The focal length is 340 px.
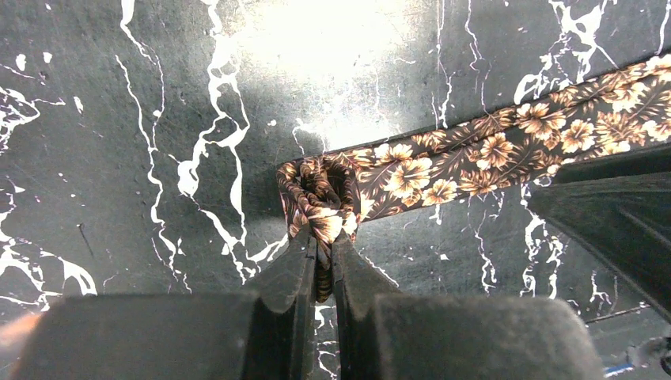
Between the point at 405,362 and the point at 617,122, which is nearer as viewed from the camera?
the point at 405,362

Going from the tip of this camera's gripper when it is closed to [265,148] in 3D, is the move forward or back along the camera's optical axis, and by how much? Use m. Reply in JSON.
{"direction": "forward", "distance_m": 0.048}

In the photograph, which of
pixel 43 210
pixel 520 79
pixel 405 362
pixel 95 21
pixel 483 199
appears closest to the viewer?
pixel 405 362

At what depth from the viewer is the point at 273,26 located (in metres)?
0.18

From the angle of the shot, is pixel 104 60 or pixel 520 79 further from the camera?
pixel 520 79

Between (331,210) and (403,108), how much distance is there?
4.22 inches

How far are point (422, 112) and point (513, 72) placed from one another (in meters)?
0.07

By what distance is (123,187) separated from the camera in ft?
0.62

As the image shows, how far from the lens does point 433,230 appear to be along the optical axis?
237mm

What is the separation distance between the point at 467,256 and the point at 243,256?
0.16m

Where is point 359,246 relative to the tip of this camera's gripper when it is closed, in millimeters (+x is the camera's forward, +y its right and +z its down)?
(80, 23, 18)

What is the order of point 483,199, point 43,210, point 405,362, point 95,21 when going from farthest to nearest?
point 483,199
point 43,210
point 95,21
point 405,362

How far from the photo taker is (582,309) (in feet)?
0.96

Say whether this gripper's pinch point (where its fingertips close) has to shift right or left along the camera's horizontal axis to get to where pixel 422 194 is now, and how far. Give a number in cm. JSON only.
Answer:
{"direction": "right", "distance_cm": 6.0}

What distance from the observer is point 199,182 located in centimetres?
19.6

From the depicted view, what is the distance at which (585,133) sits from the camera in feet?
0.73

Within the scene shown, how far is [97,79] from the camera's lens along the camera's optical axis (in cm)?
17.0

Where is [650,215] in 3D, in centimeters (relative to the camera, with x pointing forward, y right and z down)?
(12.5, 11.9, 0.8)

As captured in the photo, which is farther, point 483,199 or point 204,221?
point 483,199

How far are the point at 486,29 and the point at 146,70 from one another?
19.1 centimetres

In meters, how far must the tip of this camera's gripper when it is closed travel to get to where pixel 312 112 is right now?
0.08

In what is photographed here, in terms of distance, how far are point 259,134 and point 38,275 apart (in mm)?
151

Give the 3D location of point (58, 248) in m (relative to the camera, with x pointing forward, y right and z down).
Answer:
(0.191, -0.154, 0.031)

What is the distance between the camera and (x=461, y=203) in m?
0.23

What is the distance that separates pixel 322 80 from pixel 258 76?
35mm

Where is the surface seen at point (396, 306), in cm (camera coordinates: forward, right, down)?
(3.3, 0.6, 1.1)

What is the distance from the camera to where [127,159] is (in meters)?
0.18
